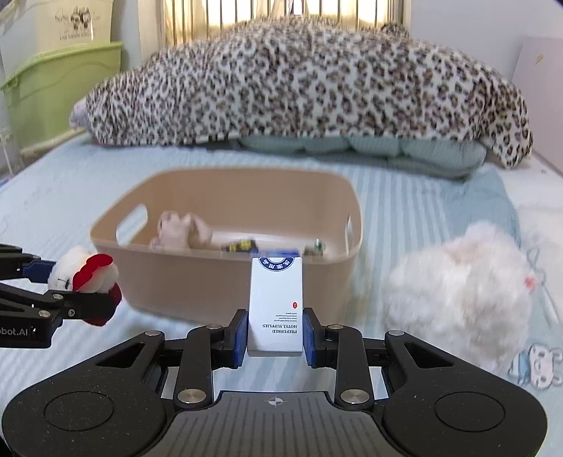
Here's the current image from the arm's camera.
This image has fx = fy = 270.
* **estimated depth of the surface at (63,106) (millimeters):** 939
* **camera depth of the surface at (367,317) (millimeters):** 300
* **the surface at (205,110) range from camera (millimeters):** 696
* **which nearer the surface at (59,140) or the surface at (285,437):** surface at (285,437)
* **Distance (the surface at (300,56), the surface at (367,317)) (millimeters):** 610
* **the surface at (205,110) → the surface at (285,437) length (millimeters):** 778
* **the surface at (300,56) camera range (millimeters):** 593
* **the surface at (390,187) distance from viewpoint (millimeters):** 573
